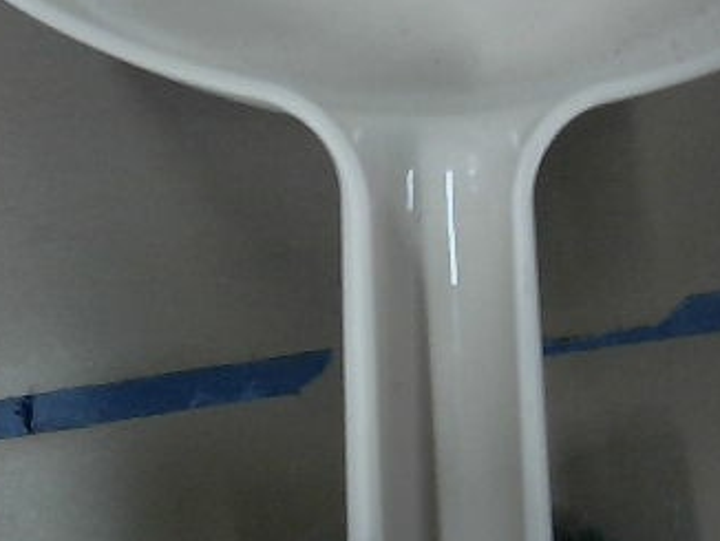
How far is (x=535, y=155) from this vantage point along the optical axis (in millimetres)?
153

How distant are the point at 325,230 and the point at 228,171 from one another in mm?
29

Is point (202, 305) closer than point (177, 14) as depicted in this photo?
No

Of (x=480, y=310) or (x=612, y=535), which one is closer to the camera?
(x=480, y=310)

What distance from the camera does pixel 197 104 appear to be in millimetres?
255

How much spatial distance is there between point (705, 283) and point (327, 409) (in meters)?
0.100

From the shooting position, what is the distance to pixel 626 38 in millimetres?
220

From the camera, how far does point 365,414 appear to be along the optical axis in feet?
0.490

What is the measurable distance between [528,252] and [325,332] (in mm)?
112

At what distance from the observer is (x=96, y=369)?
0.853 feet

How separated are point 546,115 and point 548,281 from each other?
0.353 feet

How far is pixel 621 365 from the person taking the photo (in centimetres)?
25.7

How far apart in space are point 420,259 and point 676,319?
0.123 metres

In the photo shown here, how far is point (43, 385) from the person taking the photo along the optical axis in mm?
261

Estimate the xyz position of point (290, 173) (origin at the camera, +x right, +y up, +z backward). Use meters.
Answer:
(-0.017, 0.024, -0.256)

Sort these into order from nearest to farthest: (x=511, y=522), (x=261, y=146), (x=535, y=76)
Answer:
1. (x=511, y=522)
2. (x=535, y=76)
3. (x=261, y=146)

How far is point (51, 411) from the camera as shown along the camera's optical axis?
0.854ft

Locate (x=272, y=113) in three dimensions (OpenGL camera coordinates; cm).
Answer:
(-2.2, 3.9, -25.5)

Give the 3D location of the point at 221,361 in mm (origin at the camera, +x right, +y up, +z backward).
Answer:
(-35, -23, -259)

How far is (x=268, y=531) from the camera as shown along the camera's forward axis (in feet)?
0.859

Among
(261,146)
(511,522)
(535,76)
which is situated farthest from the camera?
(261,146)

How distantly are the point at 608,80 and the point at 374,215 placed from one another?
4.3 centimetres

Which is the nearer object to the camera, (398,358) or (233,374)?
(398,358)
